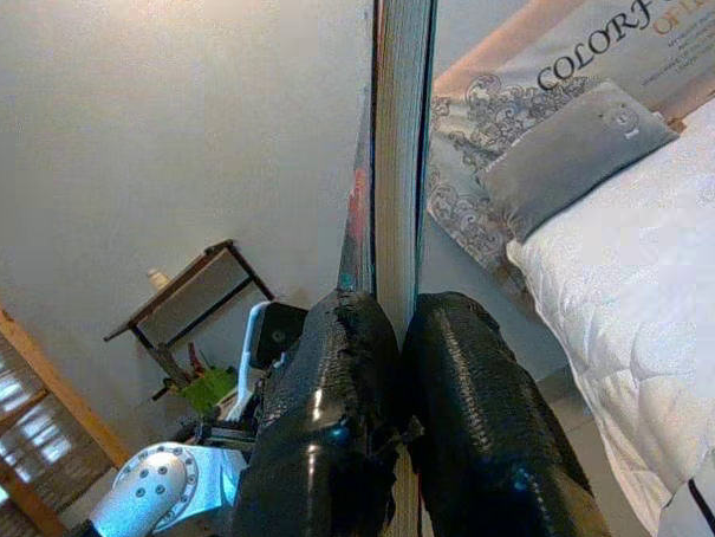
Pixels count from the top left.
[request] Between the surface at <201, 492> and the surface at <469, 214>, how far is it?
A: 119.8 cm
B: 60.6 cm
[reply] A
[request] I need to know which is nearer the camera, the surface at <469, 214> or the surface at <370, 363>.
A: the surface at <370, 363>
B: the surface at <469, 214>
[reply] A
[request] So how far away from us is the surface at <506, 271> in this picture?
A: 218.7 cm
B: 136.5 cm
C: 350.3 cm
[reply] B
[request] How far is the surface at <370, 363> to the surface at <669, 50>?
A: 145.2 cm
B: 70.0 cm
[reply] A
